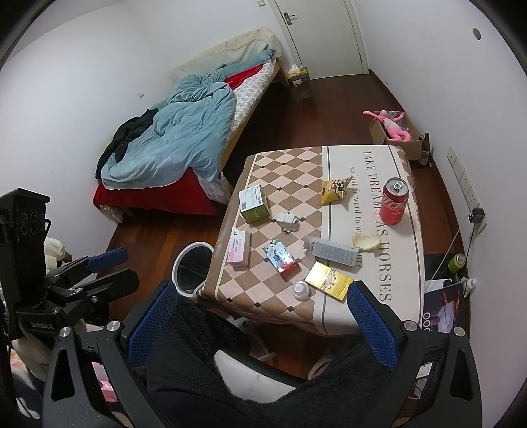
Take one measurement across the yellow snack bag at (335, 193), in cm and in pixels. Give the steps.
Physical size ≈ 5.8 cm
Endpoints: (334, 179), (337, 201)
Size in pixels = sqrt((337 - 334)^2 + (201 - 179)^2) = 22 px
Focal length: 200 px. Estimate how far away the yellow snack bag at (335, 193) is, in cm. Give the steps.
Distance = focal length * physical size / size in pixels = 200 * 5.8 / 22 = 52.7 cm
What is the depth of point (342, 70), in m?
1.90
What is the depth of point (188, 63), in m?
2.02
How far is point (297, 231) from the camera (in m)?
0.53
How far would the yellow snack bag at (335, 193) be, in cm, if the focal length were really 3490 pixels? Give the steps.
Distance = focal length * physical size / size in pixels = 3490 * 5.8 / 22 = 920.1 cm
